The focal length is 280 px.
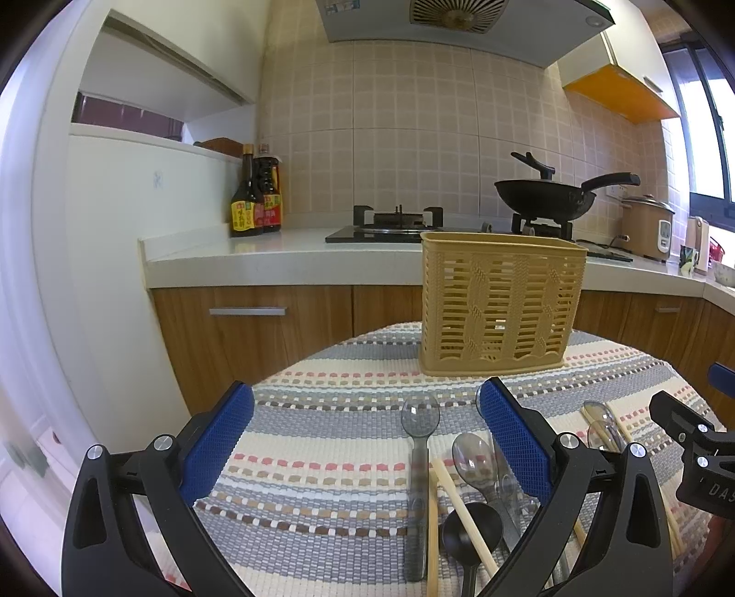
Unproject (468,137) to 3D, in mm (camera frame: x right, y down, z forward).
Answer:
(364, -599, 838)

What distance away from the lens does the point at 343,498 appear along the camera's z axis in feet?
0.531

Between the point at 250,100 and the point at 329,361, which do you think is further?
the point at 250,100

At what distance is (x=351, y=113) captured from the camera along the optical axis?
82.7cm

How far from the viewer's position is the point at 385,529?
0.451 ft

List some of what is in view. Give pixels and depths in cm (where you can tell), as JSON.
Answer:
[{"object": "black plastic ladle-spoon", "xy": [454, 538], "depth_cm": 12.2}, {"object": "clear grey spoon", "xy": [419, 459]}]

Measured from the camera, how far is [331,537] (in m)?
0.132

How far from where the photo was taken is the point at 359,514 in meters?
0.149

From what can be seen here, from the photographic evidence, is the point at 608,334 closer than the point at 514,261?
No

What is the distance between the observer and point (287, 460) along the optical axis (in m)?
0.193

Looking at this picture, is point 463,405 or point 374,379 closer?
point 463,405

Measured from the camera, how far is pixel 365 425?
23.2 centimetres

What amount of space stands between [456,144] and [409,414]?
0.944 meters

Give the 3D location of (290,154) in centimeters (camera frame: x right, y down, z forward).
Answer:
(-27.4, -53.4, 87.8)

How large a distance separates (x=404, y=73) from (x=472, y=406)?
42.04 inches

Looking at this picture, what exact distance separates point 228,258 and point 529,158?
0.721 metres

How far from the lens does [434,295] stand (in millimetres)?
268

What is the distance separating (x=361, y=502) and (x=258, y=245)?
448 mm
